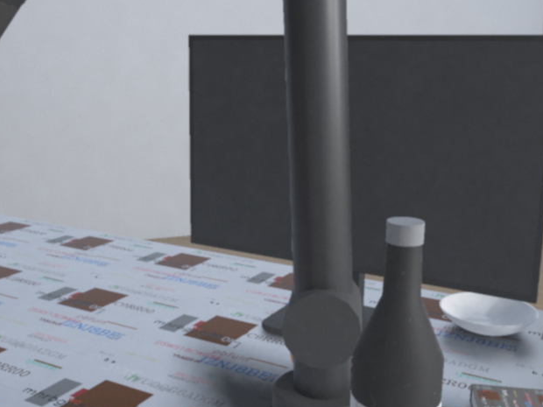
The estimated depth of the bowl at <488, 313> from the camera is 116 cm.
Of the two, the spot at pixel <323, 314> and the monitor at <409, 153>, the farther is the monitor at <409, 153>.
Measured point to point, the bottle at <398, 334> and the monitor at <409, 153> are 50 cm apart.
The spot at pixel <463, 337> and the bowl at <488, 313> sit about 11 cm from each other.
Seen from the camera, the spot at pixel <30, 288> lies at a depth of 127 cm.
